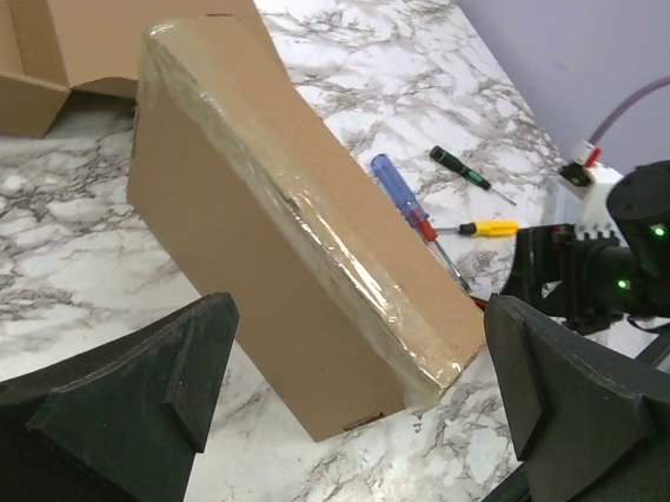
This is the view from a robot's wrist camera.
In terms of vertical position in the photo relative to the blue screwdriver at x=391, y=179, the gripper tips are further down.
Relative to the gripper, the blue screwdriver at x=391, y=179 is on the right.
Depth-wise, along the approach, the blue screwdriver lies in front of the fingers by 32.8 centimetres.
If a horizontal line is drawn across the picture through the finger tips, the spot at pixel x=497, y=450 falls below it.
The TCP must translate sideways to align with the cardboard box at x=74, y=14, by 25.5 centimetres to the left.
